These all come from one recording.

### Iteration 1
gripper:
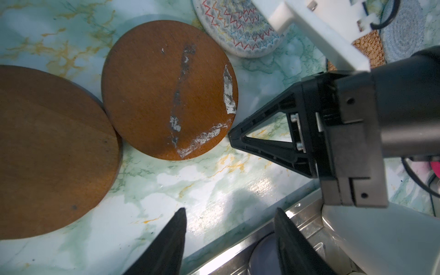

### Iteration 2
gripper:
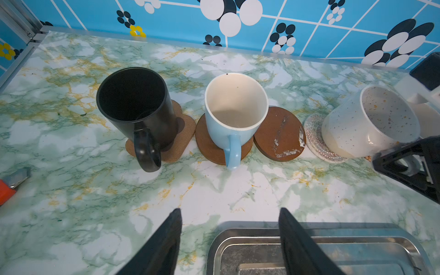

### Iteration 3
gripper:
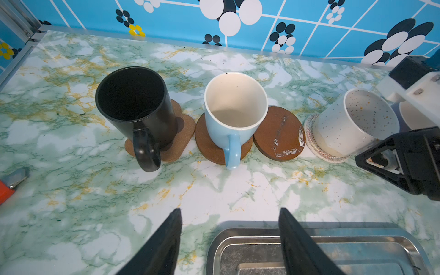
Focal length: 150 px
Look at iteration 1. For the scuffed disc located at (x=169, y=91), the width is 10.8 cm.
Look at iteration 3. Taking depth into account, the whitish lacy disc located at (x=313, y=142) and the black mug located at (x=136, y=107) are 33.3 cm apart.
